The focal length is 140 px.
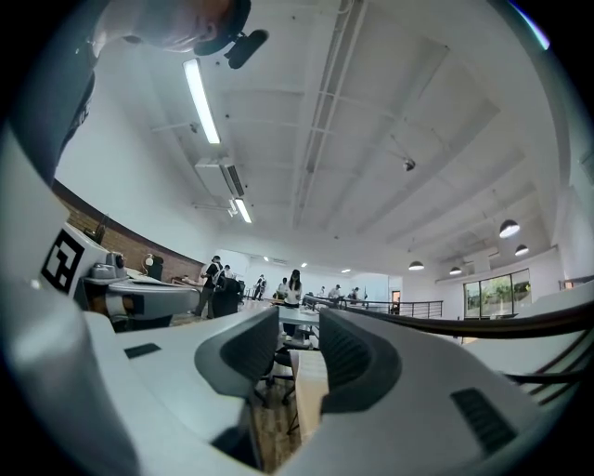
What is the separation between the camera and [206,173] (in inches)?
89.19

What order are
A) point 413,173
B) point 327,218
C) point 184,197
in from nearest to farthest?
point 413,173
point 184,197
point 327,218

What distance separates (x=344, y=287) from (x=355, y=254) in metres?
1.56

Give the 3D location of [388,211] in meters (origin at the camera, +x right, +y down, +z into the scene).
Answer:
(2.754, -0.822, 3.830)

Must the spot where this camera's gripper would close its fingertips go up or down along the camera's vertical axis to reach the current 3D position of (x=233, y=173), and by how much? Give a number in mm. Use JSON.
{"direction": "up", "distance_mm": 1257}

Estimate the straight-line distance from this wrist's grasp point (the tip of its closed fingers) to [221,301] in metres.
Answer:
1.49

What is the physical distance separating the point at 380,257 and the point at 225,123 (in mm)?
6456

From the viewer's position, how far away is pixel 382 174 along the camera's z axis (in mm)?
2772

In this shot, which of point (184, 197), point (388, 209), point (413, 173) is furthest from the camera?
point (388, 209)

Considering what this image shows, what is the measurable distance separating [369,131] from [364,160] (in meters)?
0.66

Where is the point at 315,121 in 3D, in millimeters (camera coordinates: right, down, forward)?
(250, -1777, 1758)

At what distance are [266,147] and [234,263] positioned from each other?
4411mm

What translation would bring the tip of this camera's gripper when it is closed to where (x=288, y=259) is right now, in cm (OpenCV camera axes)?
(-37.8, 74.3, 500.1)

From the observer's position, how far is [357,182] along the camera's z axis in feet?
10.30

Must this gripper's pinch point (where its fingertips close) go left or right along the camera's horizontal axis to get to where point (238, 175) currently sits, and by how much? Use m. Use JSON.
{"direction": "left", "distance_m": 1.480}

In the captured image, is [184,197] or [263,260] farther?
[263,260]

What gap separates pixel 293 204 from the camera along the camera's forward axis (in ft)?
12.63

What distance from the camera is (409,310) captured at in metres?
5.08

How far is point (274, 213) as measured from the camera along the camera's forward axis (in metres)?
4.71

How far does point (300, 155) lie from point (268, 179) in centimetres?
117.1

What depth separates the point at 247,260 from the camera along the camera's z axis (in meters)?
5.37

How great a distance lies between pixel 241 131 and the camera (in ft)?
6.94

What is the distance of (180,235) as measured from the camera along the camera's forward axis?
325.7 cm

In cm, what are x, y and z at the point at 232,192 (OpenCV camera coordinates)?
(-147.2, -101.0, 286.7)

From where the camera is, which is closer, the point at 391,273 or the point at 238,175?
the point at 238,175

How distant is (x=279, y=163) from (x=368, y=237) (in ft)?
14.95

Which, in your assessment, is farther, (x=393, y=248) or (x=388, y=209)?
(x=393, y=248)
